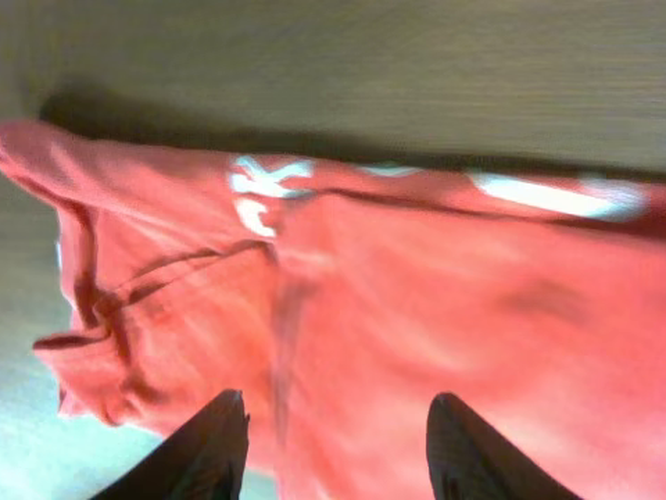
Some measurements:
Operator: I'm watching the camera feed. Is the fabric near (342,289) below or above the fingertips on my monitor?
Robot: Above
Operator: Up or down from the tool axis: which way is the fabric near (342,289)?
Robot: Down
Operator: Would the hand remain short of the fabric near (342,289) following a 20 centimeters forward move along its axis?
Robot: No
